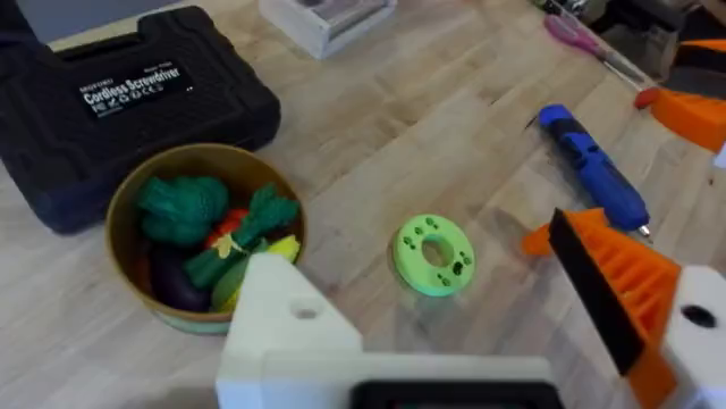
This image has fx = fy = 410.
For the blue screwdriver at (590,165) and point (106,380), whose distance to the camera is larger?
The blue screwdriver at (590,165).
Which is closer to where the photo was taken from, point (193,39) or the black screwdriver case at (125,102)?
The black screwdriver case at (125,102).
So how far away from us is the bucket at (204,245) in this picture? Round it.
0.33 m.
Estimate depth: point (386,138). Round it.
0.52 m.
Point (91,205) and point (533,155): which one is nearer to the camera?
Point (91,205).
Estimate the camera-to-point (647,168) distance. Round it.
0.64 m.
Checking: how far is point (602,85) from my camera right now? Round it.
0.72 m.
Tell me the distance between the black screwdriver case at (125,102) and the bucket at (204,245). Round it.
0.16 m.
